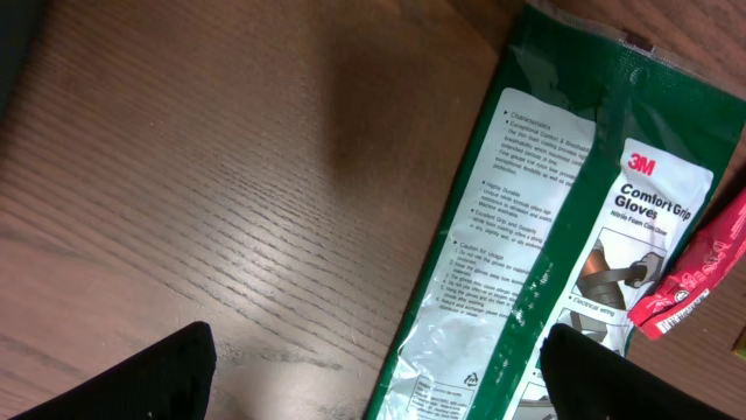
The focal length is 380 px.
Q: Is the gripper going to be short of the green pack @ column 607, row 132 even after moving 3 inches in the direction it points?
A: Yes
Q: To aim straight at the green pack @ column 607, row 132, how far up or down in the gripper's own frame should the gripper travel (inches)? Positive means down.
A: -1.0
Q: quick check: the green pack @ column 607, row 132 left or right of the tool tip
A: right
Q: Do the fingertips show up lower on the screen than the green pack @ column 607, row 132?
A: Yes
